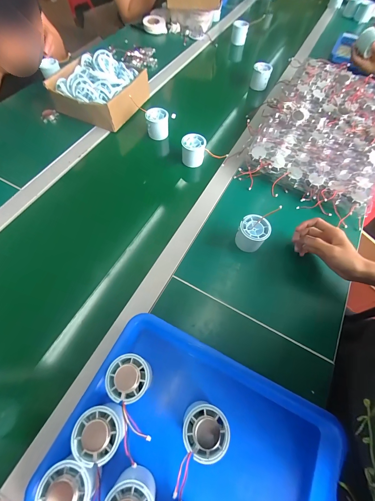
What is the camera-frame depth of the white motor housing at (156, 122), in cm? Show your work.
Edge pixels: (157, 107), (157, 141)
True size across the view ≈ 8.7 cm
Apparent size = 141 − 107 = 34 px
Focal length ≈ 220 px
Distance = focal length × true size / apparent size = 220 × 8.7 / 34 = 56.3 cm
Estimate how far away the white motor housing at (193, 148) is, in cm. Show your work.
Edge pixels: (193, 133), (193, 168)
True size across the view ≈ 8.4 cm
Apparent size = 168 − 133 = 35 px
Distance = focal length × true size / apparent size = 220 × 8.4 / 35 = 52.8 cm
